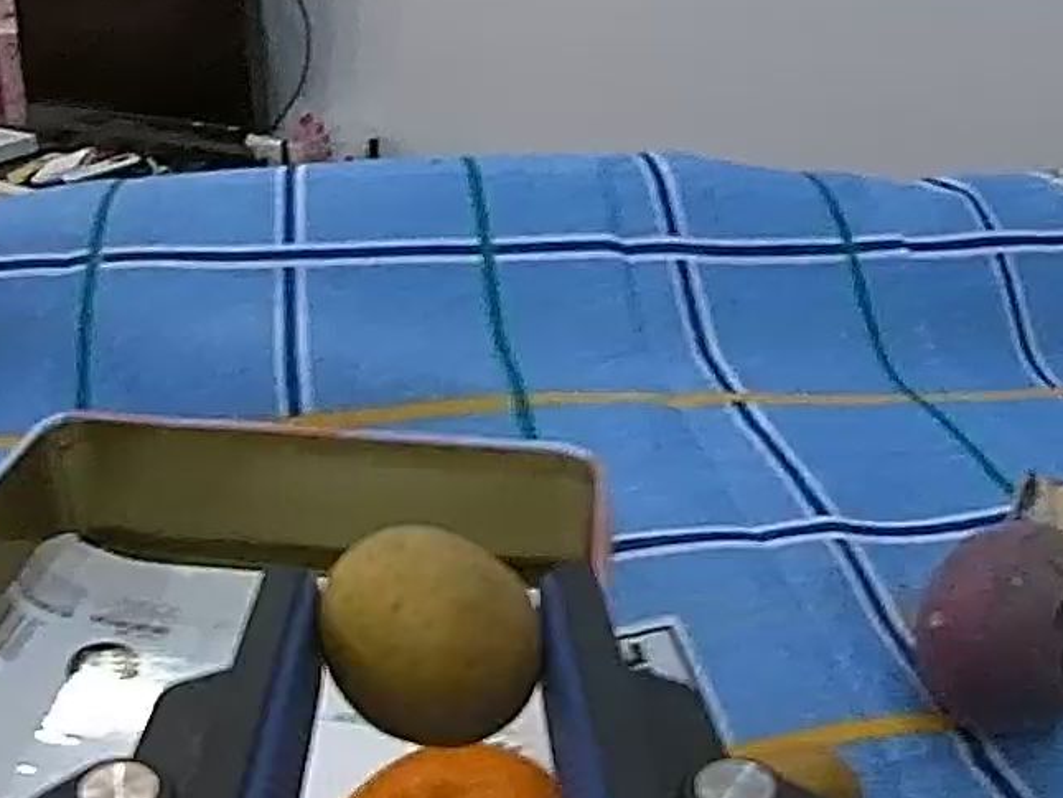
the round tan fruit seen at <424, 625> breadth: 2.4 centimetres
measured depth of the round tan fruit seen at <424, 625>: 10.7 centimetres
